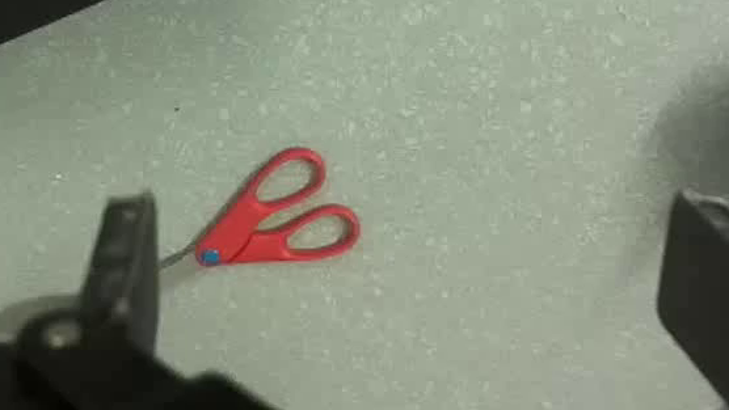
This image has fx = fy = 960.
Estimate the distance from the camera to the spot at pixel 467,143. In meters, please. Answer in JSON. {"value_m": 0.555}
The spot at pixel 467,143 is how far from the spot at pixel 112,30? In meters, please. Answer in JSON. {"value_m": 0.209}
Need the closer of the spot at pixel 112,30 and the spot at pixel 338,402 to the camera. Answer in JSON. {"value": "spot at pixel 112,30"}
